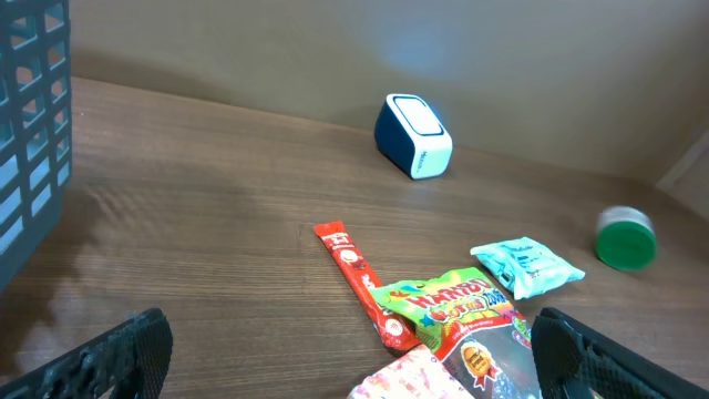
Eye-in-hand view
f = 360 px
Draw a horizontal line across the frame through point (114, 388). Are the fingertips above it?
Yes.
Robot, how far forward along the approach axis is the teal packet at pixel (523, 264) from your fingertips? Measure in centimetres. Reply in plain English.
Along the gripper's pointing direction, the teal packet at pixel (523, 264) lies ahead of the fingertips by 25 centimetres.
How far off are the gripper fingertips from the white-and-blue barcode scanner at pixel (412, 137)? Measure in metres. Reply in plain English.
Straight-line range from the fingertips to the white-and-blue barcode scanner at pixel (412, 137): 0.45 metres.
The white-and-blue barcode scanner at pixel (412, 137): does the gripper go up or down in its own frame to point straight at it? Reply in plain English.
In the end effector's frame, the vertical direction toward the white-and-blue barcode scanner at pixel (412, 137) is down.
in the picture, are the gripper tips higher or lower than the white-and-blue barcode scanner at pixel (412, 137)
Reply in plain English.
In the picture, the gripper tips appear lower than the white-and-blue barcode scanner at pixel (412, 137).
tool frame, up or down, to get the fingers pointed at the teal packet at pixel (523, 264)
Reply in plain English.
To aim directly at the teal packet at pixel (523, 264), the end effector must shift, in its own frame, down.
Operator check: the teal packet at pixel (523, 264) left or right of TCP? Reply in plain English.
For alignment with the teal packet at pixel (523, 264), the direction of travel is right.
